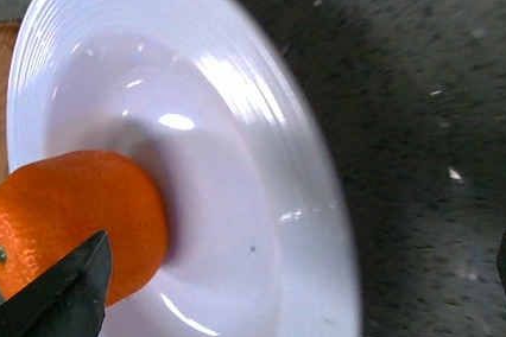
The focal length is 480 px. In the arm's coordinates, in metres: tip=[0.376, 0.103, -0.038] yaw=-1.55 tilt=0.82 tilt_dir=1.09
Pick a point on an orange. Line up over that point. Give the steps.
Orange: pixel (70, 216)
Where the gripper would land: (413, 191)
Offset right in the image: about -0.109 m
Offset up in the image: about -0.023 m
Image right, in the arm's axes = (cos(yaw), sin(yaw)) = (cos(-1.55), sin(-1.55)) = (0.021, -1.000)
Image up, in the arm's axes = (-sin(yaw), cos(yaw)) = (1.000, 0.021)
Move = offset right * image right + offset up * image up = -0.109 * (0.021, -1.000) + (-0.023) * (1.000, 0.021) = (-0.025, 0.109) m
Goal = tip + move = (0.376, 0.103) + (-0.025, 0.109) = (0.351, 0.212) m
Length of the move = sqrt((-0.025)^2 + 0.109^2) = 0.112 m
Already lined up (within 0.02 m)? 0.112 >= 0.02, so no
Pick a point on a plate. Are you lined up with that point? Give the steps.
Plate: pixel (285, 126)
Where the gripper would land: (413, 191)
Offset right in the image: about -0.023 m
Offset up in the image: about 0.020 m
Image right, in the arm's axes = (cos(yaw), sin(yaw)) = (cos(-1.55), sin(-1.55)) = (0.021, -1.000)
Image up, in the arm's axes = (-sin(yaw), cos(yaw)) = (1.000, 0.021)
Move = offset right * image right + offset up * image up = -0.023 * (0.021, -1.000) + 0.020 * (1.000, 0.021) = (0.020, 0.023) m
Goal = tip + move = (0.376, 0.103) + (0.020, 0.023) = (0.396, 0.126) m
Length of the move = sqrt(0.020^2 + 0.023^2) = 0.030 m
Lined up (within 0.02 m)? 0.030 >= 0.02, so no
